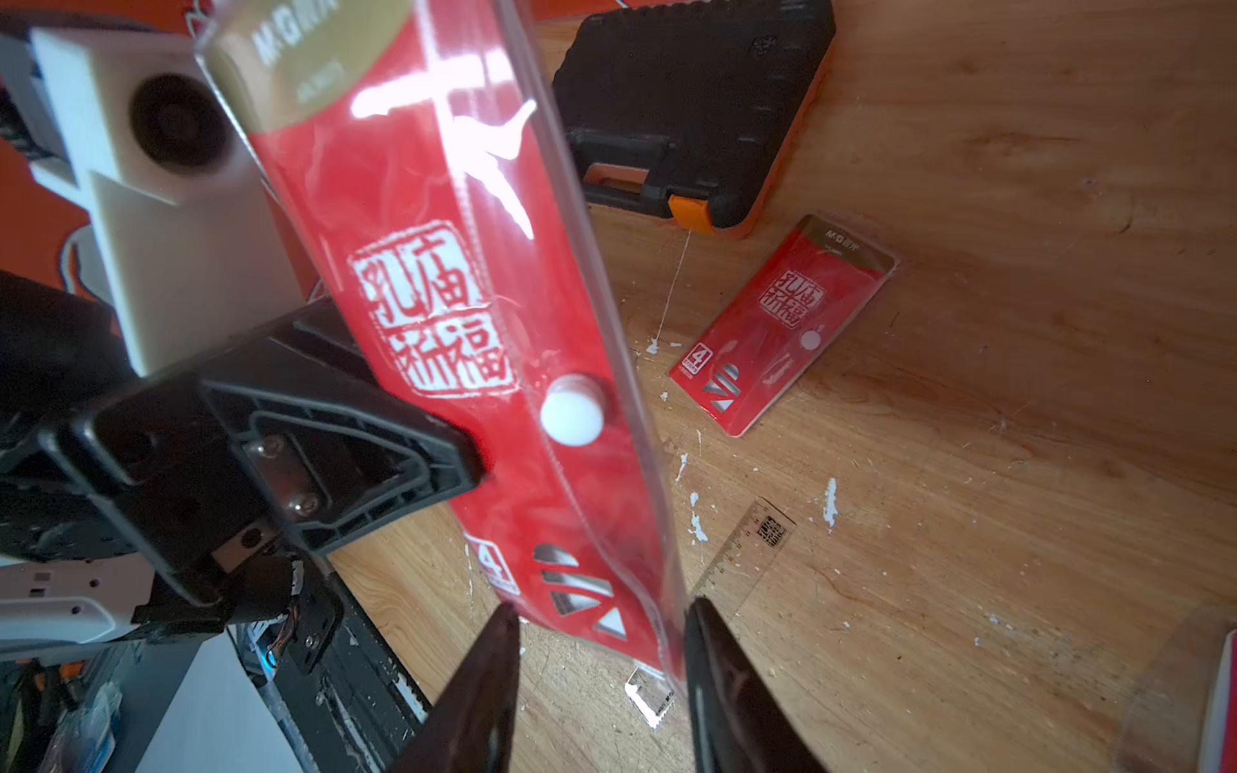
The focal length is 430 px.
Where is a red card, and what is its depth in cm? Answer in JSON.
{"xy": [822, 275], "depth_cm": 32.2}
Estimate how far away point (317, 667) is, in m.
0.451
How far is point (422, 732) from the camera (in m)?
0.063
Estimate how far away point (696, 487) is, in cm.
32.7
